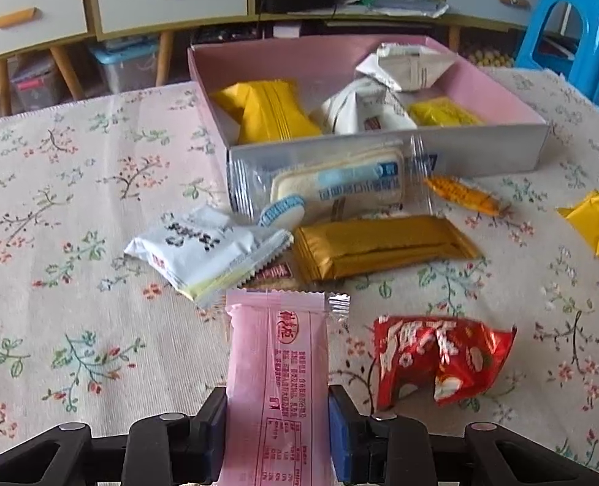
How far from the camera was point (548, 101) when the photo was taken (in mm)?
480

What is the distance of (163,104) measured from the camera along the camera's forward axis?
0.399 metres

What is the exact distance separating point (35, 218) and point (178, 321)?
0.148 metres

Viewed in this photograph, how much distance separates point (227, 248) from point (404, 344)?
0.097 m

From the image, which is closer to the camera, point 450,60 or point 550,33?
point 450,60

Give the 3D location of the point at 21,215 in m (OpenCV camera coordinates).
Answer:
(-0.198, -0.024, 0.284)

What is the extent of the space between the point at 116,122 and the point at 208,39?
825mm

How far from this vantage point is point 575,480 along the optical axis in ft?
0.200

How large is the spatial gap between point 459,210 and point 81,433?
26.8 cm

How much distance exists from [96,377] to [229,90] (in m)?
0.228

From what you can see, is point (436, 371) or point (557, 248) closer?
point (436, 371)

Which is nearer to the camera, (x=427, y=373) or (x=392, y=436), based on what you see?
(x=392, y=436)

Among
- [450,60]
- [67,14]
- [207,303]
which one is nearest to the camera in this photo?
[207,303]

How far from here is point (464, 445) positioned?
8.9 centimetres

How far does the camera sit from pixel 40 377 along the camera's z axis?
0.194 m

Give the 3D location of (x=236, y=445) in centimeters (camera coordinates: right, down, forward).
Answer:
(-1.8, 5.8, 12.2)

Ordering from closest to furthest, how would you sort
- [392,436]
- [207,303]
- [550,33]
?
1. [392,436]
2. [207,303]
3. [550,33]

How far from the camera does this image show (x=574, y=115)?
0.459 metres

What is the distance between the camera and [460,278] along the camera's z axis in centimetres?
25.0

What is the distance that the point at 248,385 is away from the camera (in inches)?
5.27

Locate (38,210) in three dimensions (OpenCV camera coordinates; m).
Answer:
(-0.184, -0.027, 0.288)

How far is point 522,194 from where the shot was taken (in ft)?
1.048

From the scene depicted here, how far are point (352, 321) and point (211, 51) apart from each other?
29.2 centimetres
